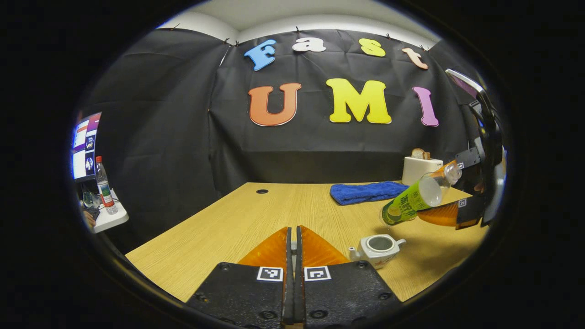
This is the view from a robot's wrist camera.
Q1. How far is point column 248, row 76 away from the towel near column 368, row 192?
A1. approx 0.939 m

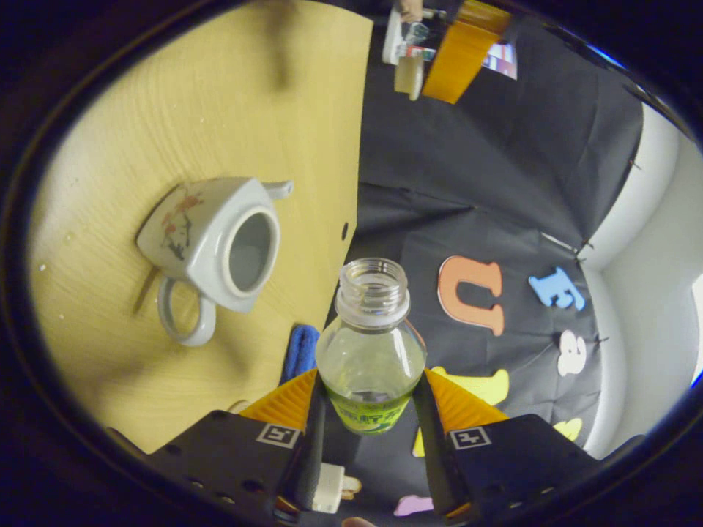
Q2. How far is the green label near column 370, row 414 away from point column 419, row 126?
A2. approx 1.002 m

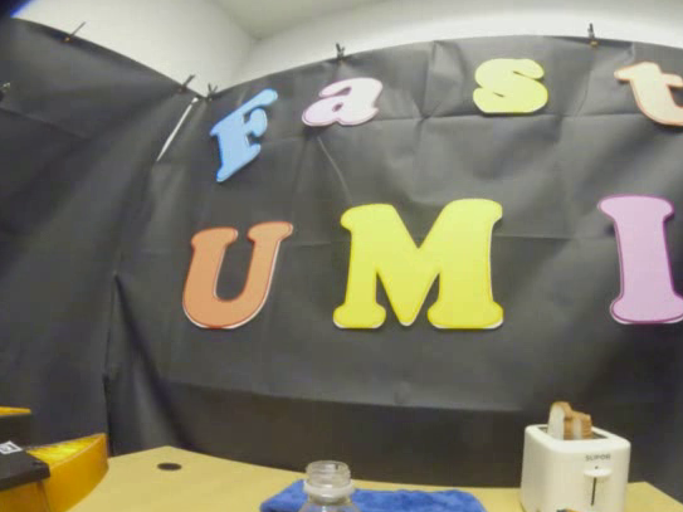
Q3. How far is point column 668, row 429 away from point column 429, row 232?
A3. approx 0.691 m

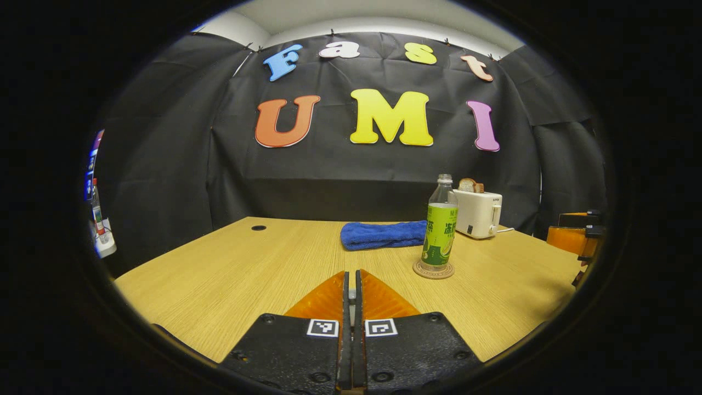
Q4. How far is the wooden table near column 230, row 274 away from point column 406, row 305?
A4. approx 0.309 m

